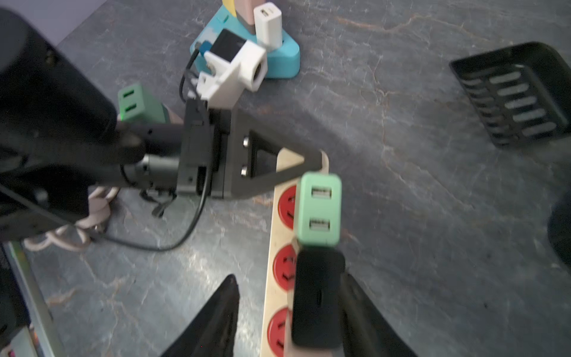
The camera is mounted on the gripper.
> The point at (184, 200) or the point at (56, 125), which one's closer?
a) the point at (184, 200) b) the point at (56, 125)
b
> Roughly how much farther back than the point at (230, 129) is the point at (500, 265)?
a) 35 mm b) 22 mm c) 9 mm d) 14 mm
a
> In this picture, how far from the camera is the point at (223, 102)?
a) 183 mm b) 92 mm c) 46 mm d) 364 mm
a
